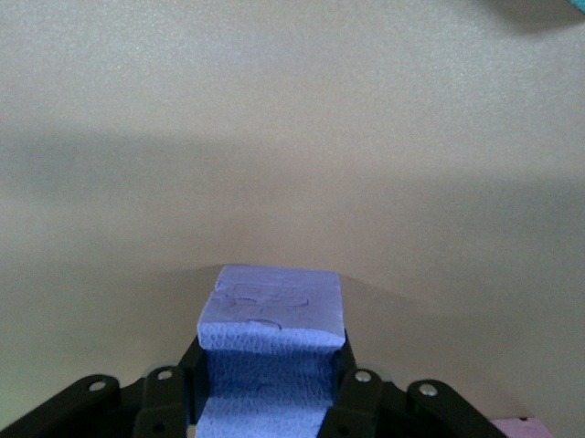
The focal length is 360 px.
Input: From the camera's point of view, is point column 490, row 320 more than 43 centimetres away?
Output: Nope
